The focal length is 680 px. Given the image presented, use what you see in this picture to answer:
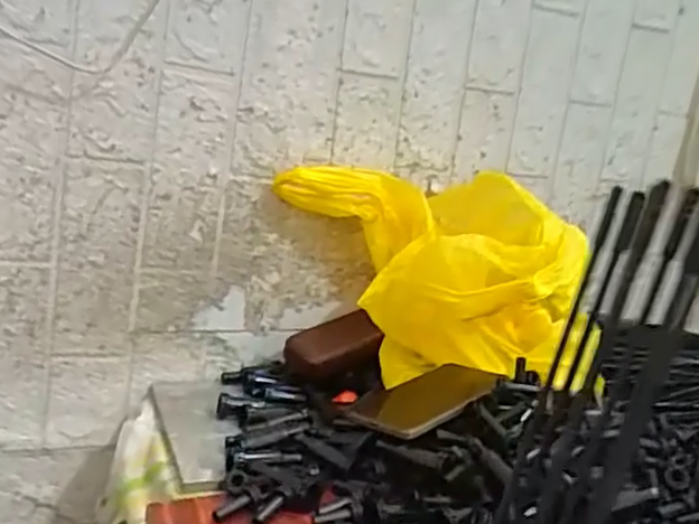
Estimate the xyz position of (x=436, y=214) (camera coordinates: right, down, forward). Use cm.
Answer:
(10.0, -5.5, 78.6)

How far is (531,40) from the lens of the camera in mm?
785

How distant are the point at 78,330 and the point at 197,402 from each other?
142 millimetres

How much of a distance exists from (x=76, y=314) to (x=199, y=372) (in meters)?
0.149

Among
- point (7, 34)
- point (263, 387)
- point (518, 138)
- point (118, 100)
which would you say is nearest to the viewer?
point (7, 34)

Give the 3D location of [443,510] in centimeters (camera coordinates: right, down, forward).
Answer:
(7.0, 18.6, 51.3)

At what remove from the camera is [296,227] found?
76.2 cm

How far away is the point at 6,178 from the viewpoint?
0.638 meters

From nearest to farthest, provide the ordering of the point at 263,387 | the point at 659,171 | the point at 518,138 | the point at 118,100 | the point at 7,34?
the point at 7,34 → the point at 118,100 → the point at 263,387 → the point at 518,138 → the point at 659,171

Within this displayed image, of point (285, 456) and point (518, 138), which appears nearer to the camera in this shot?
point (285, 456)

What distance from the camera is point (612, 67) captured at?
84.2 cm

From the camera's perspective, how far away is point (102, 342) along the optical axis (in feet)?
2.345

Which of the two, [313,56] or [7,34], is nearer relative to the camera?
[7,34]

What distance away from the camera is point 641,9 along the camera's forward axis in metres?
0.825

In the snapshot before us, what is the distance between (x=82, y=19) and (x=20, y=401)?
380mm

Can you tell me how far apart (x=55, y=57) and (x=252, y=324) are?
1.112ft

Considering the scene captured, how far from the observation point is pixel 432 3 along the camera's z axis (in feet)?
2.494

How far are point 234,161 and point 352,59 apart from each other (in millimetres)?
168

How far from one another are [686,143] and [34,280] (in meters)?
0.833

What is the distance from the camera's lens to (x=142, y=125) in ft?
2.239

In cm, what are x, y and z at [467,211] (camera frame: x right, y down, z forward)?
(13.3, -5.7, 76.9)

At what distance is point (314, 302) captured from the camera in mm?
800

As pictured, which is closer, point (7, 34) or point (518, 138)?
point (7, 34)
